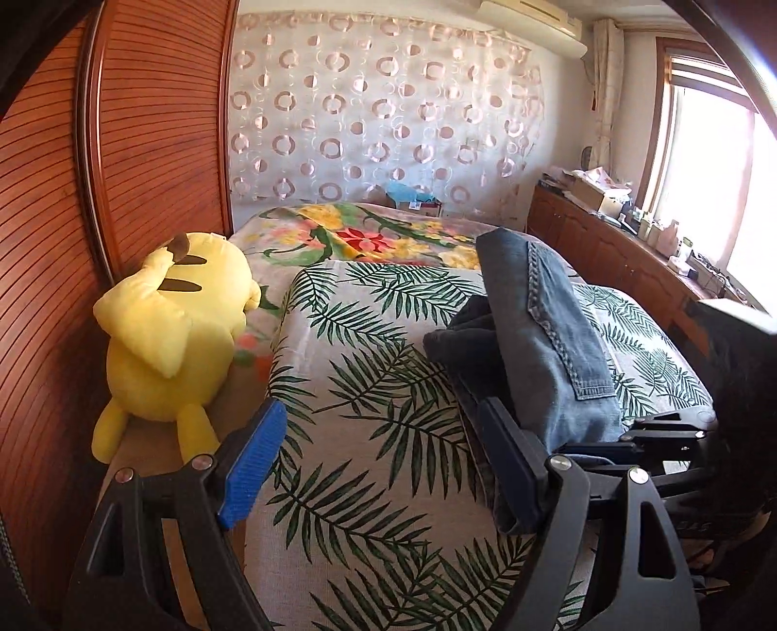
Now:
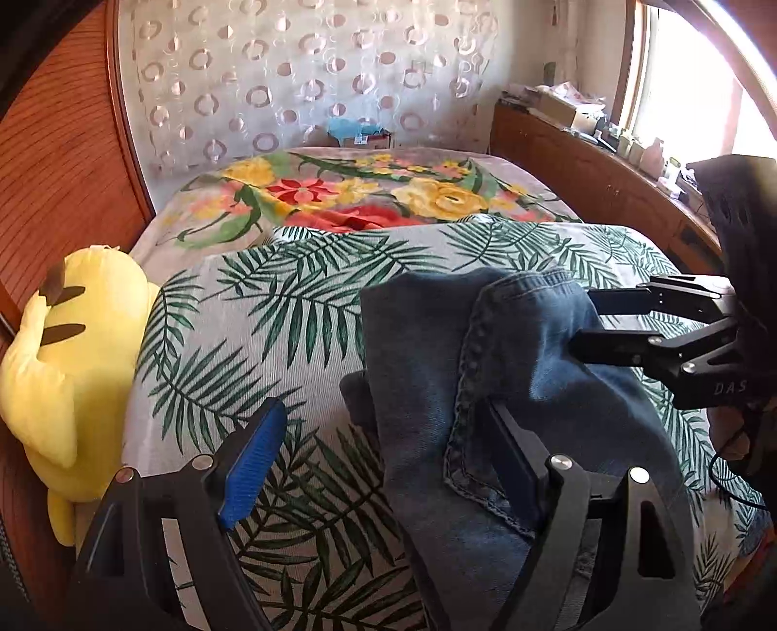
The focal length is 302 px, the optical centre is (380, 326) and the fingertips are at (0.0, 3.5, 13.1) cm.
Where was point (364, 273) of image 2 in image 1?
[435, 287]
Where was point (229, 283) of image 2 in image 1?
[355, 277]
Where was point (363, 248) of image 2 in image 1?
[434, 275]
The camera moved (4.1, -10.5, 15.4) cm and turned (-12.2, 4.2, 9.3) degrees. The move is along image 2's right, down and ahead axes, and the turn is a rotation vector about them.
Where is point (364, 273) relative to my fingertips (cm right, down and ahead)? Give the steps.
In image 1: (435, 287)
Lens distortion: small
With the camera's turn undone = (435, 287) rotated by (12.2, -4.2, -9.3) degrees = (402, 213)
Disparity in y = 213 − 273 = -60 px
Pixels from centre = 213 − 326 = -113 px
Depth = (focal length × move down − pixels from centre × move ahead) / disparity = (302 × (-10.5) − (-113) × 15.4) / (-60) = (-3171 − (-1740.2)) / (-60) = -1430.8 / (-60) = 23.8 cm
Right of the camera = (x − centre x) × depth / focal length = (364 − 380) × 23.8 / 302 = -1.3 cm
Down from the camera = (y − centre y) × depth / focal length = (273 − 326) × 23.8 / 302 = -4.2 cm
From the fingertips = (right, down, depth) − fingertips = (-1.3, -4.2, 23.8) − (0.0, 3.5, 13.1) = (-1.3, -7.7, 10.7) cm
Between the fingers? no
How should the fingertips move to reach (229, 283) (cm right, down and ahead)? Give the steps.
In image 1: (355, 277)
Lens distortion: too large to triangulate
Estimated depth ≈ 21.8 cm
Right of the camera ≈ -12.1 cm
Down from the camera ≈ -3.4 cm
From the fingertips = (right, down, depth) − fingertips = (-12.1, -3.4, 21.8) − (0.0, 3.5, 13.1) = (-12.1, -6.9, 8.7) cm
Between the fingers? no
